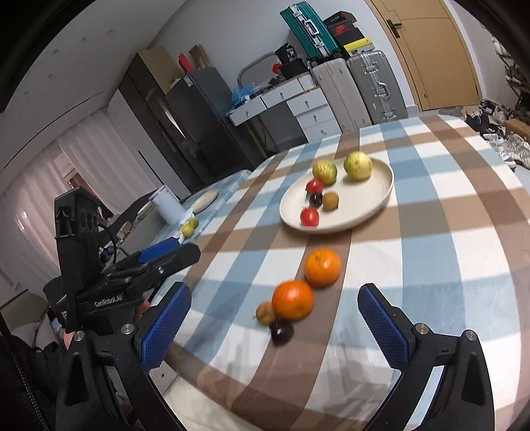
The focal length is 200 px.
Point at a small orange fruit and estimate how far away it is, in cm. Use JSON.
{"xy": [293, 300], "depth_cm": 18.5}
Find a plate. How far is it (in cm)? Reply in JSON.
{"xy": [201, 204], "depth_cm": 102.4}
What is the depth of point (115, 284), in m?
0.121
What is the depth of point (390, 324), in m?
0.071
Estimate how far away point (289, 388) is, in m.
0.146
